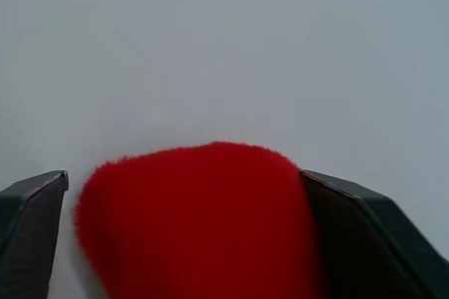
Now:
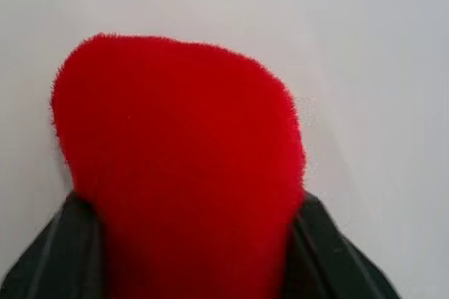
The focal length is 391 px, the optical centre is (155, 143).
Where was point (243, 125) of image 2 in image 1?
moved
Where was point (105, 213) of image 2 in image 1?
moved
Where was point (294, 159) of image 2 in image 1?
moved
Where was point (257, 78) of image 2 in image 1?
moved
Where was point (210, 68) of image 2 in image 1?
moved
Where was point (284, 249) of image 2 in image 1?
on the gripper
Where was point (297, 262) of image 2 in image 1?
on the gripper
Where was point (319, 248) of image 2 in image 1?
on the gripper
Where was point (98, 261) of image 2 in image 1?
on the gripper
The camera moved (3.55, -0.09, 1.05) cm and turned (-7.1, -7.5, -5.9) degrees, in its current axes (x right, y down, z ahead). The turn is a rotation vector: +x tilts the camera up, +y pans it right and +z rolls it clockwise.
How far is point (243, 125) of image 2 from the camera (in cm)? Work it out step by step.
In image 1: it moved, so can't triangulate
Estimated depth ≈ 7.3 cm
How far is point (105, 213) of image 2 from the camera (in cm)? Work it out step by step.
In image 1: it moved, so can't triangulate
Estimated depth ≈ 7.2 cm
